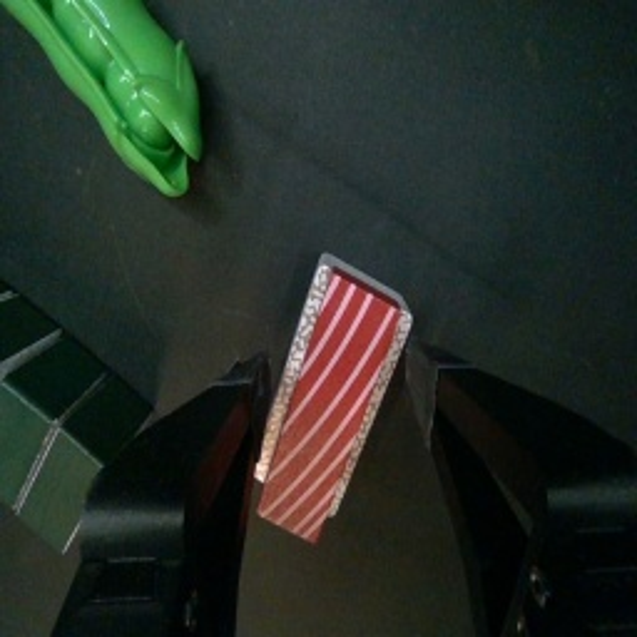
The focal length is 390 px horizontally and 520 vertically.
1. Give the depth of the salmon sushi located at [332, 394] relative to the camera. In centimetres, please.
14.6
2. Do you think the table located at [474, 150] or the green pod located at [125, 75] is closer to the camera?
green pod
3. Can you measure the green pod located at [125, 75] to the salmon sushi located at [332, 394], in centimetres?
10.6
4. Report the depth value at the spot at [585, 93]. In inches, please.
5.9
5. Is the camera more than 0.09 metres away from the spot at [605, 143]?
yes
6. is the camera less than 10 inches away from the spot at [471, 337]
yes
